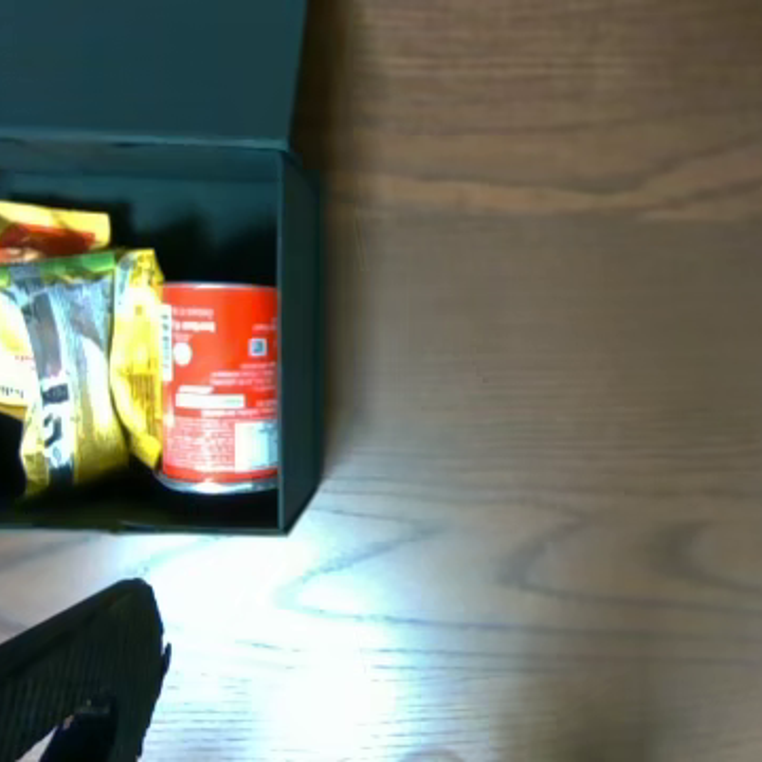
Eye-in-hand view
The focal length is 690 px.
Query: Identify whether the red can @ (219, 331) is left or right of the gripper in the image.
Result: left
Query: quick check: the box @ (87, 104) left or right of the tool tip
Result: left
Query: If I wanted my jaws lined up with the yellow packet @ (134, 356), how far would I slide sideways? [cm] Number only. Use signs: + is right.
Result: -18.0
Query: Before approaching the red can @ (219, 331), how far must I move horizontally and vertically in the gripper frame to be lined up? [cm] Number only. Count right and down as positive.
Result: -12.9, 4.5
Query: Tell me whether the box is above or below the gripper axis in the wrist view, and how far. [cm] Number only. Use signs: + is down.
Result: -5.6
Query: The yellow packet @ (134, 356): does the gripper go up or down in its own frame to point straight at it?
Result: down
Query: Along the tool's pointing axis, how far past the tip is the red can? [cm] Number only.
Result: 23.7
